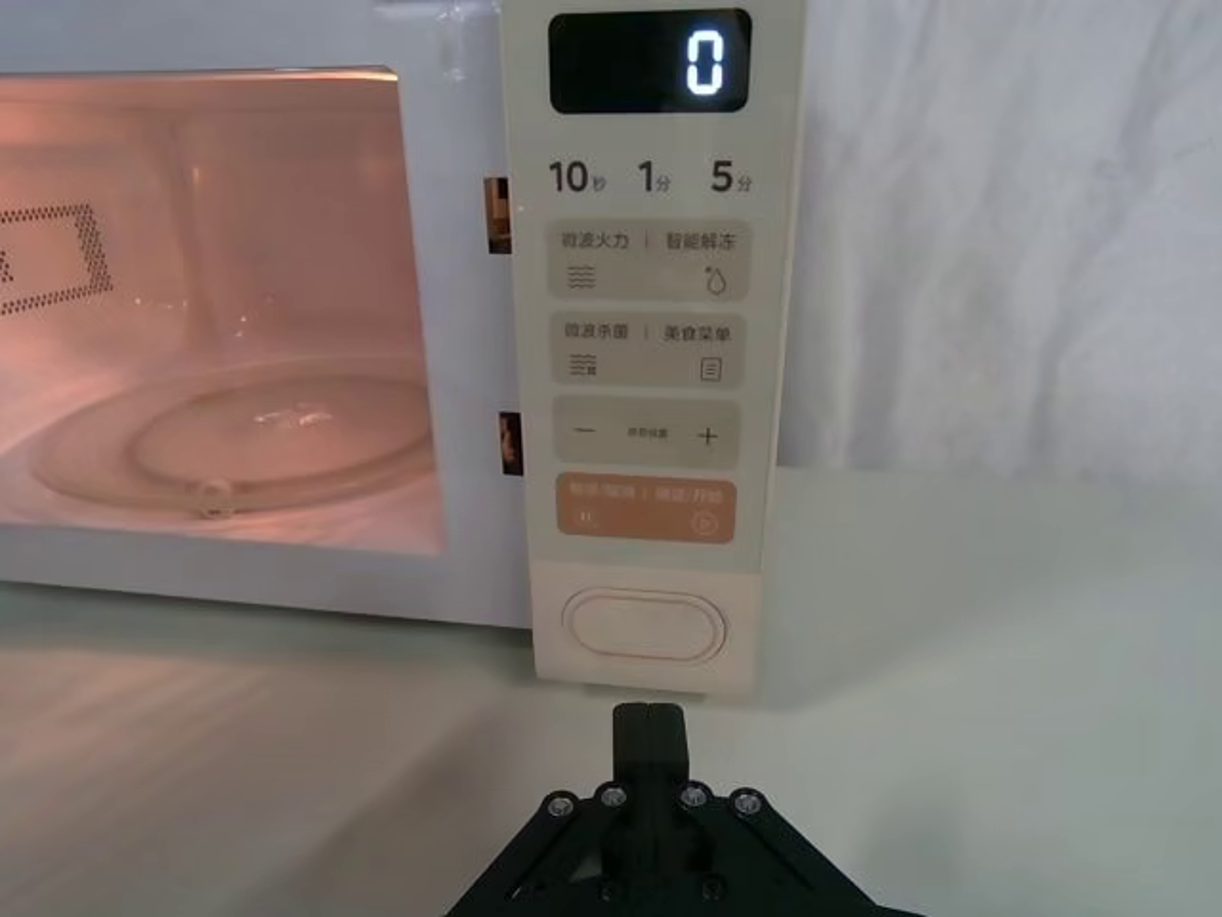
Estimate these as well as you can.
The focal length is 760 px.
Input: How long is the pill-shaped button at x=648, y=627 in reality (cm)?
Output: 5.6 centimeters
Input: The pill-shaped button at x=648, y=627 is how far from the camera (cm)?
Output: 26.5 centimeters
